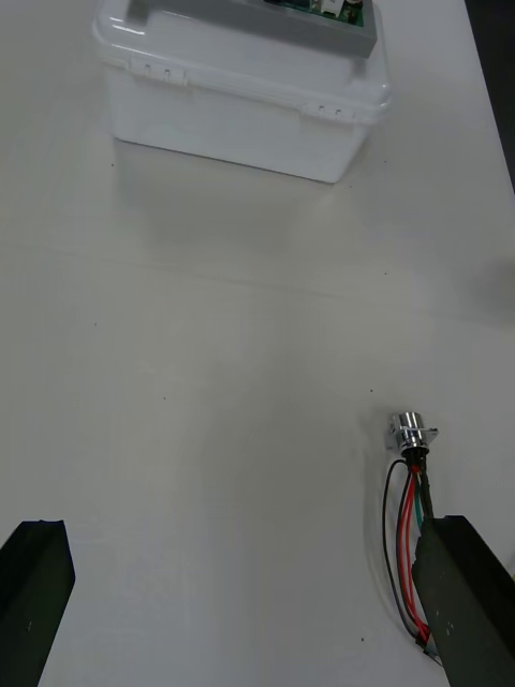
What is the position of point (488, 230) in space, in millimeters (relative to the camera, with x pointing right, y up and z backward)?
(270, 128, -480)

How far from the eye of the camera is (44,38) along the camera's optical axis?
1.470 ft

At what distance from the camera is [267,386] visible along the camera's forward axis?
1.129 feet

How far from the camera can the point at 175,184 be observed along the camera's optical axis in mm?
407

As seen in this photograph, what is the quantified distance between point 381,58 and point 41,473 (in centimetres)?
42.8

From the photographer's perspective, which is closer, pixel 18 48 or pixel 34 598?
pixel 34 598

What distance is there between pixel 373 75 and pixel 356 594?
0.407 metres

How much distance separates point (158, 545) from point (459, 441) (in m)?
0.260

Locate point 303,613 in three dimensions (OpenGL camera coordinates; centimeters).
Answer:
(3.3, -18.5, -28.4)

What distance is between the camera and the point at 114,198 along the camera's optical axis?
15.17 inches

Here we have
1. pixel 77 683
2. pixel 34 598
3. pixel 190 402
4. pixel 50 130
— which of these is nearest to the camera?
pixel 34 598

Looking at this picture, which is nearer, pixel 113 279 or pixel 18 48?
pixel 113 279

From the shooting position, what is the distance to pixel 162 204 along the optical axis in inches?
15.50

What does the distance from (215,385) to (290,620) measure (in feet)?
0.562

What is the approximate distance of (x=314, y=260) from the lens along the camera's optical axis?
40.7cm

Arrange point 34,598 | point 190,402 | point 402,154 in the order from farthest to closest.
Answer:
point 402,154, point 190,402, point 34,598

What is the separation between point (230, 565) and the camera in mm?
286

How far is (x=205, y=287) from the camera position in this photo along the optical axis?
0.369 m

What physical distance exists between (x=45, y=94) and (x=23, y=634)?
18.98 inches

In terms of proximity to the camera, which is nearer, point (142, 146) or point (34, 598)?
point (34, 598)

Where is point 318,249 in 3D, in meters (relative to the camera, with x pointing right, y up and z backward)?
(0.063, 0.091, -0.413)

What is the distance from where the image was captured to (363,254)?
1.388 feet

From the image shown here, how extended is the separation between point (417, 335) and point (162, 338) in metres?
0.236
